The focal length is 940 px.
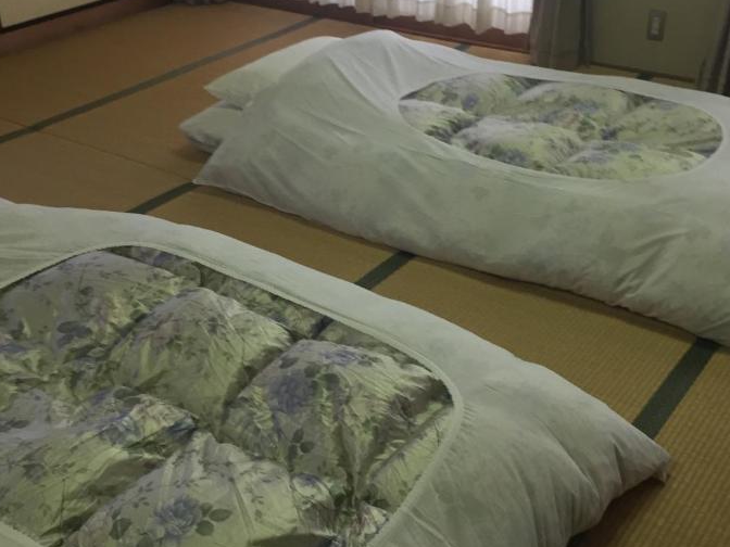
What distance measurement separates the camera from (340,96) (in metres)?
3.02

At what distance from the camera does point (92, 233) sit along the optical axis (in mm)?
2250

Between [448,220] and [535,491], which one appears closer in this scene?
[535,491]

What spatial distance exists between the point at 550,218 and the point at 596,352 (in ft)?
1.37

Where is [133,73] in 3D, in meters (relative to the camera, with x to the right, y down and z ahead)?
(-1.01, -0.88, 4.18)

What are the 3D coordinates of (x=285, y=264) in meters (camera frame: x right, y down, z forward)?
(-0.18, -0.02, 2.16)

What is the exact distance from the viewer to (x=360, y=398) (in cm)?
165

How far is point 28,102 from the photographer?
392 cm

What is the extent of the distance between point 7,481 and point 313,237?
140cm

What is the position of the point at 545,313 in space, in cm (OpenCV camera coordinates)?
(46, 10, 239)

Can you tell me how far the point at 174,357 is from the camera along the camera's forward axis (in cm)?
180

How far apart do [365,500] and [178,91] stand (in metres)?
2.77

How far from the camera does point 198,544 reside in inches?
54.3

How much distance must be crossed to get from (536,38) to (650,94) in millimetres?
1084

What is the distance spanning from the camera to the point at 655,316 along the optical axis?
230 cm

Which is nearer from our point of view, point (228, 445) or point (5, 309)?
point (228, 445)

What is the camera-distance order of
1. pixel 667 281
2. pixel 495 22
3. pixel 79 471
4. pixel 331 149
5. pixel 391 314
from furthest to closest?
pixel 495 22 > pixel 331 149 > pixel 667 281 > pixel 391 314 > pixel 79 471

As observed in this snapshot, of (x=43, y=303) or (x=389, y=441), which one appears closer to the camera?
(x=389, y=441)

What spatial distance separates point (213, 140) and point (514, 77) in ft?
3.46

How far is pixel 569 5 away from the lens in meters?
3.94

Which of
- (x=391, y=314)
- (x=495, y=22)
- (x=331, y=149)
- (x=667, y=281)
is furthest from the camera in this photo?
(x=495, y=22)

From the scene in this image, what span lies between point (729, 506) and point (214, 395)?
3.34 feet

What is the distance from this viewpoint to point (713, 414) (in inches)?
79.9
